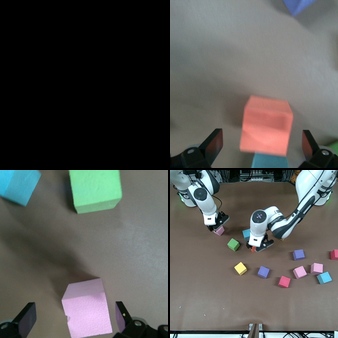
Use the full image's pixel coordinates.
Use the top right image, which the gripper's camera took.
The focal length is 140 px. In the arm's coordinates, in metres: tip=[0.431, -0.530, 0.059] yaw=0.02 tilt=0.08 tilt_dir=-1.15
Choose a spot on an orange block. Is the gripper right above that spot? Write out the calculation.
Orange block: pixel (265, 130)
Spot straight below the gripper: (262, 133)
Gap right in the picture ≈ 0.003 m
Gap up in the picture ≈ 0.004 m
Picture right, in the arm's axes = (cos(yaw), sin(yaw)) = (cos(0.02), sin(0.02)) = (1.000, 0.020)
Picture up, in the arm's axes = (-sin(yaw), cos(yaw)) = (-0.020, 1.000)
Move = gap right × picture right + gap up × picture up = 0.003 × (1.000, 0.020) + 0.004 × (-0.020, 1.000) = (0.003, 0.004) m
Goal = tip + move = (0.431, -0.530) + (0.003, 0.004) = (0.434, -0.526) m
Distance to move = √(0.003² + 0.004²) = 0.005 m
Lined up (within 0.02 m)? 0.005 < 0.02, so yes
